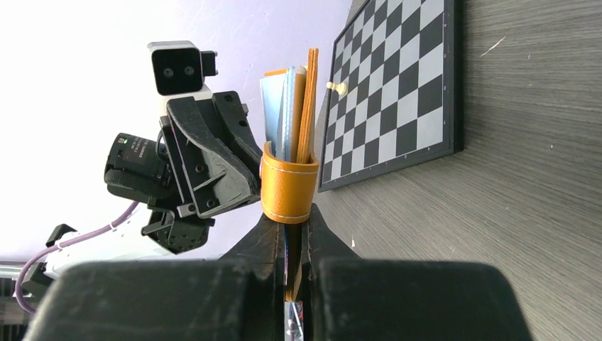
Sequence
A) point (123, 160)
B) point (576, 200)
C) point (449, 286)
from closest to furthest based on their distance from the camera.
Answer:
point (449, 286) → point (576, 200) → point (123, 160)

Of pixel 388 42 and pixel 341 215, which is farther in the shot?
pixel 341 215

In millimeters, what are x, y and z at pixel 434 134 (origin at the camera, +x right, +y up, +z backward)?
(127, 36, -296)

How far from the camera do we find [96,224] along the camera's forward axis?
74.1 cm

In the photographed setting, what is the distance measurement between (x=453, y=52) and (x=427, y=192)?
13.9 cm

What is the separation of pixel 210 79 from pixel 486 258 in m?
0.634

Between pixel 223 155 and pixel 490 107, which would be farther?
pixel 490 107

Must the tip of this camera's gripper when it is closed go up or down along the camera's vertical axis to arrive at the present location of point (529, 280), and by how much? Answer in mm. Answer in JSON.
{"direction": "down", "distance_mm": 58}

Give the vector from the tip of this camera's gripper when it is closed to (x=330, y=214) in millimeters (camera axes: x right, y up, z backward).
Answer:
(51, -57, -385)

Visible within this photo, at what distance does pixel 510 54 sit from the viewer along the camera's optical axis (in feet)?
0.834

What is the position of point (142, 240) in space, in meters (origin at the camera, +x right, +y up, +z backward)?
(-0.197, -0.085, -0.375)

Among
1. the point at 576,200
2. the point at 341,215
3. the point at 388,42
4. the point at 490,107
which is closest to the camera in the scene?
the point at 576,200

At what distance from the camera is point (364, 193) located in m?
0.439

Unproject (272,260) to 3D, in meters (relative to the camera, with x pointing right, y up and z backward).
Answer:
(-0.007, -0.022, -0.077)

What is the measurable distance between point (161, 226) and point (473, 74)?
371 mm

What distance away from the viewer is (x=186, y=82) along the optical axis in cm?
27.7

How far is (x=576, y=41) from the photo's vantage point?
20.9 cm

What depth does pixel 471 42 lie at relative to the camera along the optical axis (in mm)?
299

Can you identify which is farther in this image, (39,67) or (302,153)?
(39,67)

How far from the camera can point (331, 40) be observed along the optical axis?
71.7cm

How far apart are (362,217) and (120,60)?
58.9cm

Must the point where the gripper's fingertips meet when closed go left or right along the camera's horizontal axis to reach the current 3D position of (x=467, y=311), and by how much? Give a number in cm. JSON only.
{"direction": "right", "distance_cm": 2.0}

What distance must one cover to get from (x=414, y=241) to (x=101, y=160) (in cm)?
69.5

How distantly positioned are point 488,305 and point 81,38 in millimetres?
791

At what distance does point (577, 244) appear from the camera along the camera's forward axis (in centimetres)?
18.6

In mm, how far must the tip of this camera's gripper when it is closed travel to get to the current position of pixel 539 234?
176

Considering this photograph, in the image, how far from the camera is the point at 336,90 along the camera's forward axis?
0.535 metres
